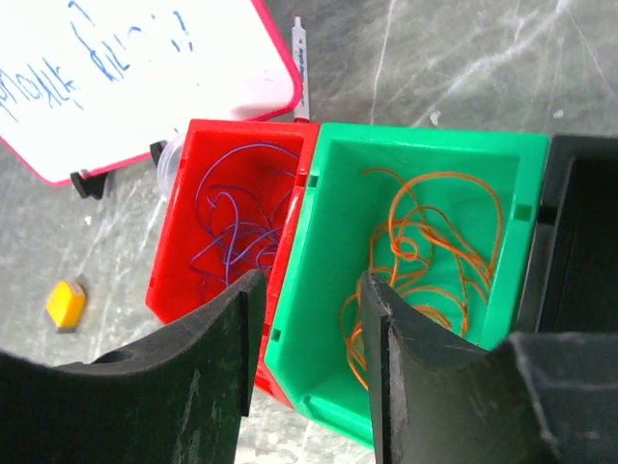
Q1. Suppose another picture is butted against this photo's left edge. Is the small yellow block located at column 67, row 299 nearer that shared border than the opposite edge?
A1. yes

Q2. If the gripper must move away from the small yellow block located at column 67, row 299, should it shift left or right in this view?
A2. right

